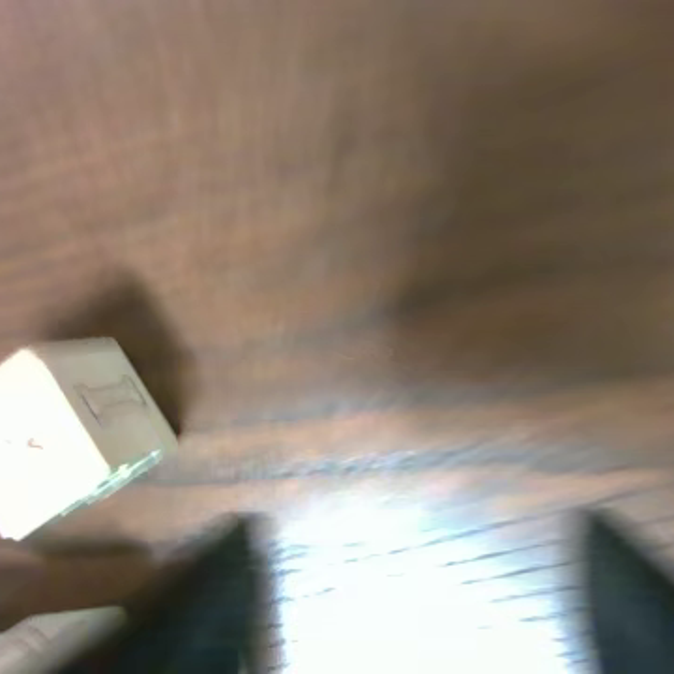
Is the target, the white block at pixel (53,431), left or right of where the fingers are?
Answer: Left
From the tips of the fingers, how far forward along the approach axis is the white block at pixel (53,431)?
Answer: 3.2 centimeters
